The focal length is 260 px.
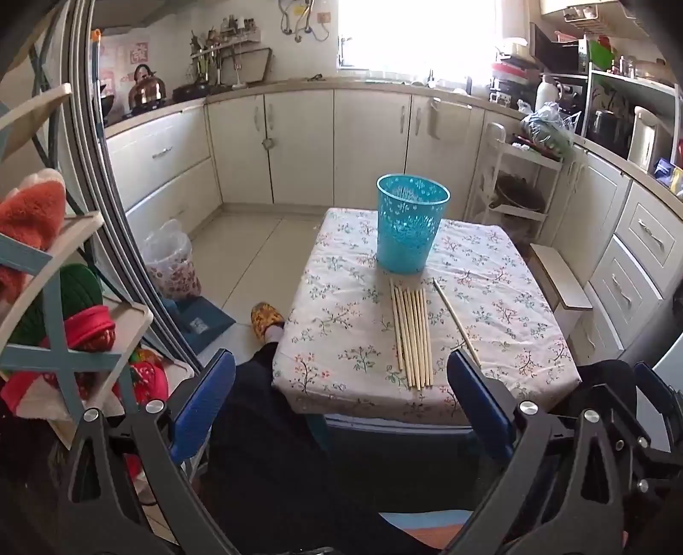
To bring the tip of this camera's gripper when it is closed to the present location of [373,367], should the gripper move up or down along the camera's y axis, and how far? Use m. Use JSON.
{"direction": "down", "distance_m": 0.079}

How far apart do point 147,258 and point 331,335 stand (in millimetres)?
880

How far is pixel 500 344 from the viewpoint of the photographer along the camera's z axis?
1.073 ft

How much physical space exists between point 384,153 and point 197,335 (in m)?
1.174

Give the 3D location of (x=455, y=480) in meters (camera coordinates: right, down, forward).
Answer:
(0.301, 0.531, 0.483)

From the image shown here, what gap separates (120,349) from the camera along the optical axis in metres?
0.250

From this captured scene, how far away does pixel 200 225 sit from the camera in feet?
4.432

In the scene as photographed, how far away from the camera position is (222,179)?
1.458m

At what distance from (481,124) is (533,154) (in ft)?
0.964

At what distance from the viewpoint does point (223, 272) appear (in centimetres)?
113.9

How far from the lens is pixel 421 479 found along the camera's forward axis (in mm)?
499

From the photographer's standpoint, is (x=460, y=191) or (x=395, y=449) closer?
(x=395, y=449)

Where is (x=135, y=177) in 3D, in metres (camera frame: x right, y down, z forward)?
(-0.871, -0.425, 0.806)

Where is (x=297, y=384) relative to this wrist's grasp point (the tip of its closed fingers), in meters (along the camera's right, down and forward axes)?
(-0.052, 0.096, 0.170)

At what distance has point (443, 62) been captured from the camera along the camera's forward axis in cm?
114.8

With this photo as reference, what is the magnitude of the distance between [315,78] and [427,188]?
1062 millimetres

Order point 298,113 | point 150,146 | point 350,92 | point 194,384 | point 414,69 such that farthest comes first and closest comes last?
1. point 414,69
2. point 298,113
3. point 350,92
4. point 150,146
5. point 194,384

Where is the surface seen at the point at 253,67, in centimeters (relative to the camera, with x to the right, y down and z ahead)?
(-57.4, -138.8, 125.5)

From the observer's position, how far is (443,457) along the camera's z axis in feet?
1.759

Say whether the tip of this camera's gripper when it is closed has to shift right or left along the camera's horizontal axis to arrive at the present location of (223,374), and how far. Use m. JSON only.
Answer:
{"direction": "left", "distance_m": 0.048}

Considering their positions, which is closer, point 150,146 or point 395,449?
point 395,449

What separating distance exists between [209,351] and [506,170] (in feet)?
4.994

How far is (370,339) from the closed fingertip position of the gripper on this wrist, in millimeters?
231

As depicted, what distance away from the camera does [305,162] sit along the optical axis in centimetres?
132.0

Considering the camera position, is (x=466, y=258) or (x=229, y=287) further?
(x=229, y=287)

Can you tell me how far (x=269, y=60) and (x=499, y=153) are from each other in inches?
61.39

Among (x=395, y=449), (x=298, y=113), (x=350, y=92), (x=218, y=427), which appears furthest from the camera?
(x=298, y=113)
